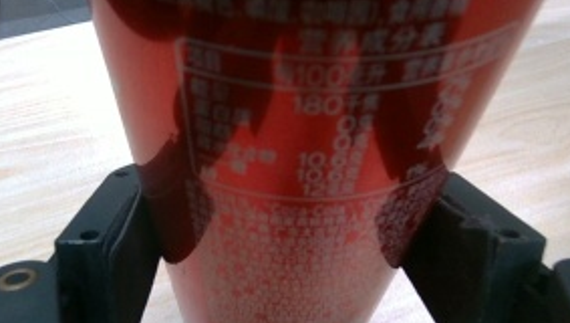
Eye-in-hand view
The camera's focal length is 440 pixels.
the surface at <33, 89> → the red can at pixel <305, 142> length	21 cm
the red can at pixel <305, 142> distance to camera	5 cm
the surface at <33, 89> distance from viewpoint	21 cm
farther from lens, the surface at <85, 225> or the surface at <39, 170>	The surface at <39, 170>
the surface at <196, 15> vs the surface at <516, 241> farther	The surface at <516, 241>
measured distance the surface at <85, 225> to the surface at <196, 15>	5 cm
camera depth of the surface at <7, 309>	5 cm
